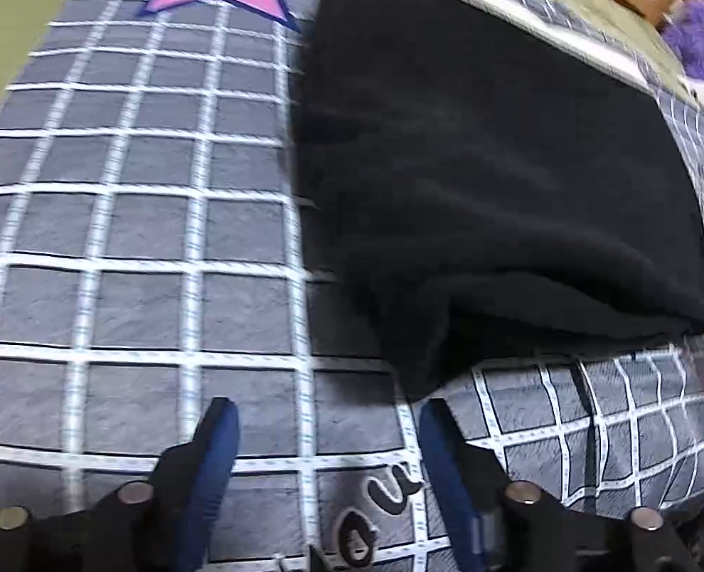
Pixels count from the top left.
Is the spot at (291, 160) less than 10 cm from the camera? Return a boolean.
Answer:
False
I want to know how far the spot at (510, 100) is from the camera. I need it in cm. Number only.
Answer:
24.4
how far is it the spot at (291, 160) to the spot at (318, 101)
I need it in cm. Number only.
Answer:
3.4
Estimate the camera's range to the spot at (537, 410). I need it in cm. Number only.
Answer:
19.5
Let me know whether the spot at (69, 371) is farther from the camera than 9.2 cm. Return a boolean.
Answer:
True
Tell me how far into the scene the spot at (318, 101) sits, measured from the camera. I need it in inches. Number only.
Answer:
7.9
